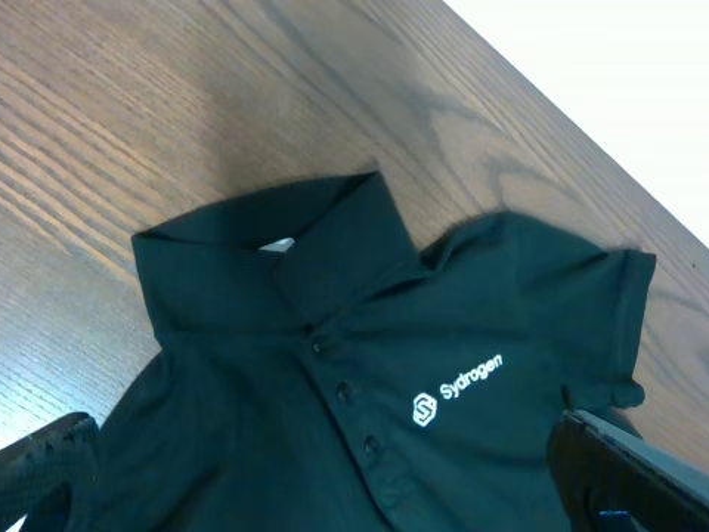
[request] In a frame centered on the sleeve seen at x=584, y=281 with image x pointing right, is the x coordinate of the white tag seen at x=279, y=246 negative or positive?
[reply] negative
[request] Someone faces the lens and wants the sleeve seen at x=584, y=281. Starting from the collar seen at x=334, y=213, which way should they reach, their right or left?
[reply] left
